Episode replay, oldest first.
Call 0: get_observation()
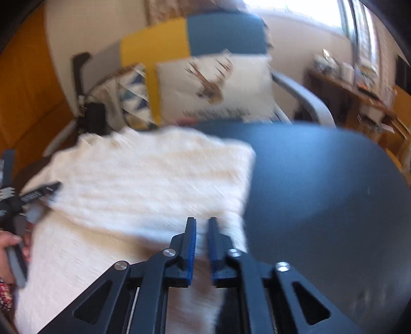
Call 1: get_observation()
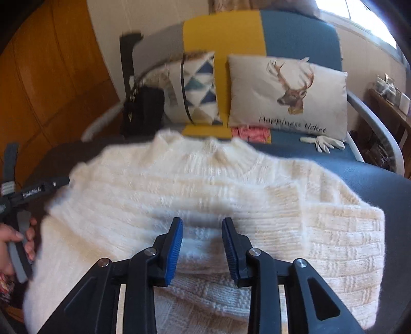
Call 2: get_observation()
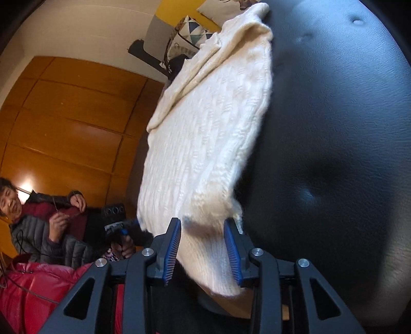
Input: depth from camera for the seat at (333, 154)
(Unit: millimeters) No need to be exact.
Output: 74
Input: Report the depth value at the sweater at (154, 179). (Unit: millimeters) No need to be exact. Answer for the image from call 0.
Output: 183
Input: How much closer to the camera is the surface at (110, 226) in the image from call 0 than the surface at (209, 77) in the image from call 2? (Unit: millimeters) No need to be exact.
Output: 110
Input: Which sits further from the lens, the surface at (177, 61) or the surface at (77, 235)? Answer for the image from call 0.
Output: surface at (177, 61)
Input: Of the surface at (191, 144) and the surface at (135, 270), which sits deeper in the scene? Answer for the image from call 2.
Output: surface at (191, 144)
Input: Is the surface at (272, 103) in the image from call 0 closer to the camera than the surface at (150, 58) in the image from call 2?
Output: Yes
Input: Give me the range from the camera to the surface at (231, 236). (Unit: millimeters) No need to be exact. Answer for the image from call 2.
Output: 93
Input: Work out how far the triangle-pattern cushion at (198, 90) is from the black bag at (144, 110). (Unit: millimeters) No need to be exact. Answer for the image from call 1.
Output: 236
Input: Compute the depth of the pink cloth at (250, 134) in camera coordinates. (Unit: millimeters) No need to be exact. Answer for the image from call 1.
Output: 561
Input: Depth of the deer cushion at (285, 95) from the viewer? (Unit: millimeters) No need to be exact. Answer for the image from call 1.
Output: 447
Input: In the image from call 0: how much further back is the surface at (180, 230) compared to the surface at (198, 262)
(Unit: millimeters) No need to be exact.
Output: 22
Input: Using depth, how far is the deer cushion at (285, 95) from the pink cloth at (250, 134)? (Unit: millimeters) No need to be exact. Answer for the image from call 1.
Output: 204
